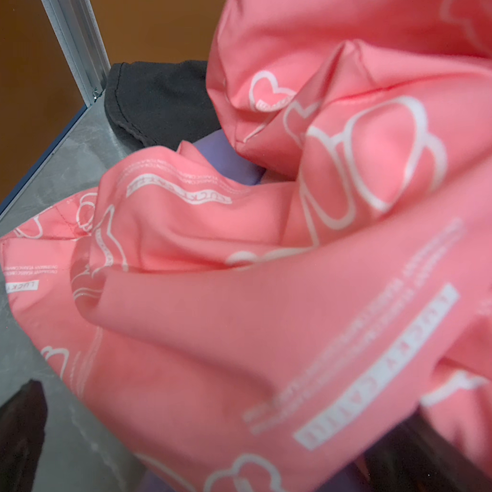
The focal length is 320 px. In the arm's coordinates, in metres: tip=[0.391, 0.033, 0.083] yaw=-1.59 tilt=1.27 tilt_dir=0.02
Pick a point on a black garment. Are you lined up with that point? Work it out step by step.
Black garment: at (155, 98)
Going straight down, the gripper lands at: (202, 400)
Error right in the picture ~ -0.054 m
Error up in the picture ~ 0.299 m
Picture right, in the arm's axes = (cos(yaw), sin(yaw)) = (cos(-1.59), sin(-1.59)) = (-0.019, -1.000)
Picture up, in the arm's axes = (-sin(yaw), cos(yaw)) = (1.000, -0.019)
Move = error right * picture right + error up * picture up = -0.054 * (-0.019, -1.000) + 0.299 * (1.000, -0.019) = (0.300, 0.048) m
New position = tip + move = (0.391, 0.033) + (0.300, 0.048) = (0.691, 0.081) m
Distance to move = sqrt(0.300**2 + 0.048**2) = 0.304 m
Lined up (within 0.02 m)? 0.304 >= 0.02, so no
